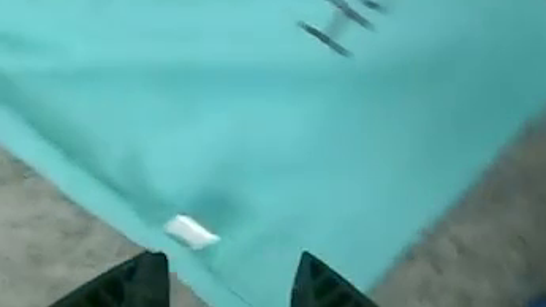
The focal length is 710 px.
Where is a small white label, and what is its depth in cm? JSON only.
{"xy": [182, 228], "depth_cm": 25.1}
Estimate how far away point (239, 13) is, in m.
0.237
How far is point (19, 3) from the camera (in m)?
0.230
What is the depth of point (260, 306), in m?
0.259
